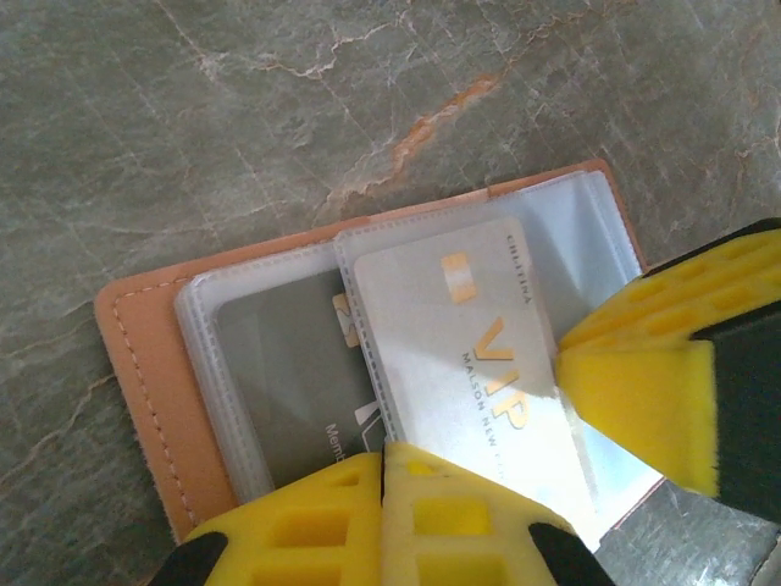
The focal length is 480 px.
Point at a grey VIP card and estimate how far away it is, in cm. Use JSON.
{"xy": [297, 366], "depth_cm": 9.5}
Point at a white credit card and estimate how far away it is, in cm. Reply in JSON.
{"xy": [457, 322], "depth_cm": 10.8}
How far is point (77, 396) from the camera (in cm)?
8.3
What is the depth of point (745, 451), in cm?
9.3
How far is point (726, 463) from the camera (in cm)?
9.4
